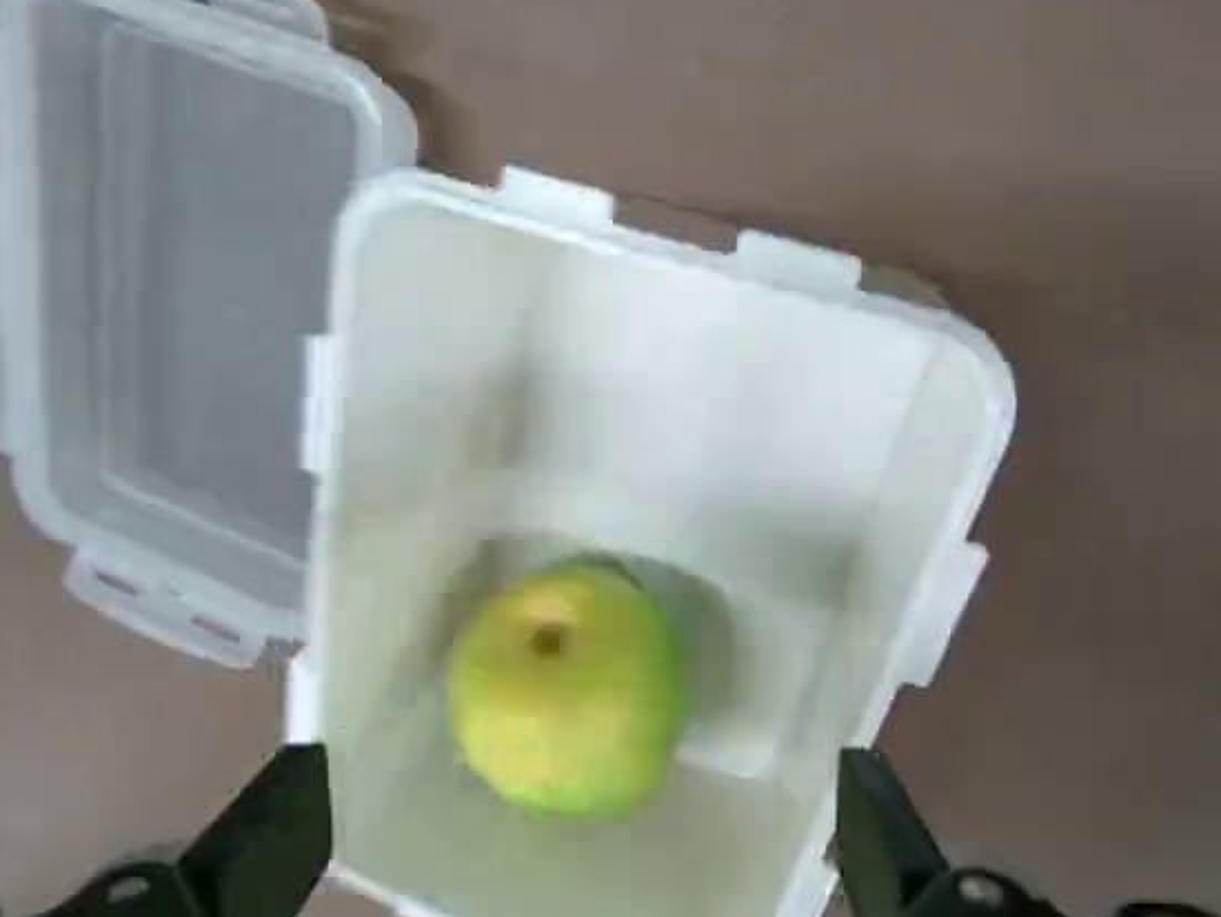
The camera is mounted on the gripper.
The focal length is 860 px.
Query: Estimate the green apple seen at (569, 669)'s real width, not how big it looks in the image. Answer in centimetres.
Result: 7.6 cm.
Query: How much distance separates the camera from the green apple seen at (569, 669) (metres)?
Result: 0.269 m.
